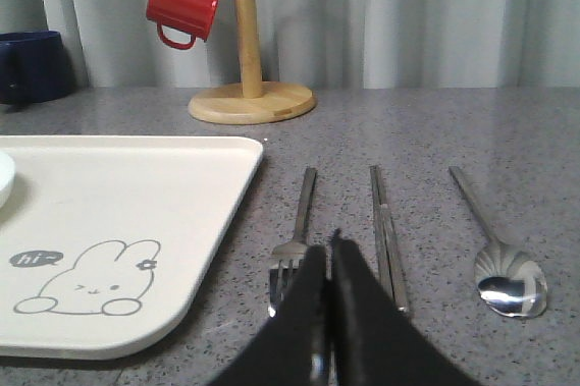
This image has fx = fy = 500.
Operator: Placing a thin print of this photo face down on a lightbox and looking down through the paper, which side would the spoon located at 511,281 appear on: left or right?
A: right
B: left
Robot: B
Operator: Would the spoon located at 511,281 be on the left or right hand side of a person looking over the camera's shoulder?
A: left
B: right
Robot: B
